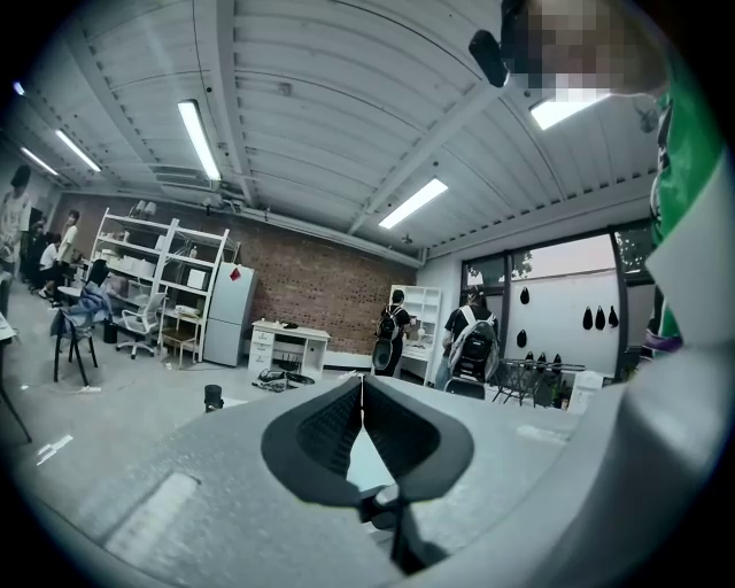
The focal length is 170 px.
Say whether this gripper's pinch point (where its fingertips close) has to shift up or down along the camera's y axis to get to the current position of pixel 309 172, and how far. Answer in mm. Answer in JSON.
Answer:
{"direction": "up", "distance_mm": 1763}

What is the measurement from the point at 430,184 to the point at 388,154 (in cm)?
61.9

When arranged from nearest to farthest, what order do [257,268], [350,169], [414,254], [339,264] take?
1. [350,169]
2. [257,268]
3. [339,264]
4. [414,254]

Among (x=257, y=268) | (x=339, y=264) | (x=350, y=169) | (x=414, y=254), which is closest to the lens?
(x=350, y=169)

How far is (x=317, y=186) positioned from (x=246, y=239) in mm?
1713

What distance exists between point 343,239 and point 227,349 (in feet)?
9.093

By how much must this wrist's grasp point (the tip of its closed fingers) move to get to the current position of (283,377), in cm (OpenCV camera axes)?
(-116.4, 113.8, 205.6)

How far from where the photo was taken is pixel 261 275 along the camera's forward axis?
2.963 meters

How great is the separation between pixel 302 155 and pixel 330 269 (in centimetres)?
211.8

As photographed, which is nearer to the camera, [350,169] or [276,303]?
[350,169]

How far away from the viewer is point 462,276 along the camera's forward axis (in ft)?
11.137

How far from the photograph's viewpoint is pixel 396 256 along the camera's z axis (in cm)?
376.7

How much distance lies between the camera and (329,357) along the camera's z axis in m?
3.342

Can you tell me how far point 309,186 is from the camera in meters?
2.423

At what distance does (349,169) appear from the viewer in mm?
2005

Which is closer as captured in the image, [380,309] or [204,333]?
[204,333]

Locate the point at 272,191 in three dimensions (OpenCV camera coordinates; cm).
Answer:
(-161.8, -177.5, 257.3)

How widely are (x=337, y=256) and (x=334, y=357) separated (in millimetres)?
2094

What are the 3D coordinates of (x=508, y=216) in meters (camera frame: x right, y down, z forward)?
(2.245, -1.201, 2.153)

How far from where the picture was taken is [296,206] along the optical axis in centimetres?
301.5

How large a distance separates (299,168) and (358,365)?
3.739 meters

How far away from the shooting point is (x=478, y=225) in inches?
103.17

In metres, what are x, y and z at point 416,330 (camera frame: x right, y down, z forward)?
(1.042, 0.773, 3.440)

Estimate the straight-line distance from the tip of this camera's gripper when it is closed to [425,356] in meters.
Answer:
3.193

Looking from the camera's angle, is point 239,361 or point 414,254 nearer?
point 239,361

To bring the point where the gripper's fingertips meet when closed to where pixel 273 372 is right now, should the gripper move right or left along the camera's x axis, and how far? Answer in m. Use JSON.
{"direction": "left", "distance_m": 1.329}

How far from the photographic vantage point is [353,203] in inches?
108.28
